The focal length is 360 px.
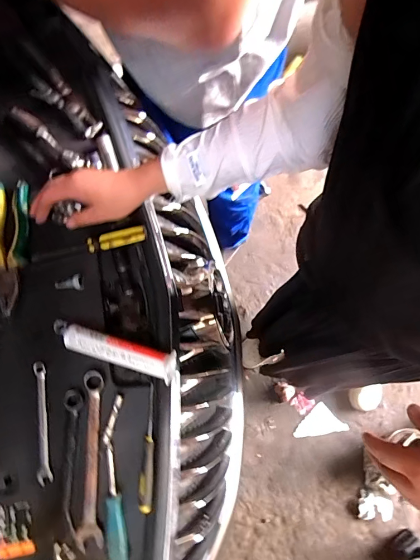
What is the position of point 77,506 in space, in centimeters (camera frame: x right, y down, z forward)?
(-17.0, 29.2, 43.0)

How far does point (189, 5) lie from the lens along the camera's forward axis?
36.2 cm

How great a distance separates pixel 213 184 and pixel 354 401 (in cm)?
116.7

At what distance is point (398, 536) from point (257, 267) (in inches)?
42.89

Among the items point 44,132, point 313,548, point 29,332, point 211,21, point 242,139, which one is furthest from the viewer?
point 313,548

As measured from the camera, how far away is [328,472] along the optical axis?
1266 millimetres

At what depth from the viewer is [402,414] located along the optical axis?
129.5 cm

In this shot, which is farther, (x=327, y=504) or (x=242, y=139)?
(x=327, y=504)

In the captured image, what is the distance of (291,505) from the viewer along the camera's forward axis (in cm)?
122.8

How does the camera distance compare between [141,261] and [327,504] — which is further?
[327,504]

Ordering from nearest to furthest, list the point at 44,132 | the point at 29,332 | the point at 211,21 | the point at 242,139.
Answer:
the point at 211,21 < the point at 242,139 < the point at 29,332 < the point at 44,132

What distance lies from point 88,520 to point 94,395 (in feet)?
0.515

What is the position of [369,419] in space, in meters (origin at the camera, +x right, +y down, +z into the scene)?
(0.599, 0.530, 1.304)

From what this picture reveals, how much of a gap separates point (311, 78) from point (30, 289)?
428 mm

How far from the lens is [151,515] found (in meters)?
0.435

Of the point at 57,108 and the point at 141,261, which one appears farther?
the point at 57,108

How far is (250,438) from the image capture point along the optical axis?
129.5cm

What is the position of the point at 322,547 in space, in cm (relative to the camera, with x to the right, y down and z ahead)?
(40.3, 95.7, 118.6)

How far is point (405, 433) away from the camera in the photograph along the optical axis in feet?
3.943

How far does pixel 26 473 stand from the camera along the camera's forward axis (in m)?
0.446

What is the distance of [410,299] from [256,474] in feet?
3.909

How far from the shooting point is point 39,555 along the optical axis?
0.422 metres

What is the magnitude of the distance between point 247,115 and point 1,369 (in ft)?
1.500
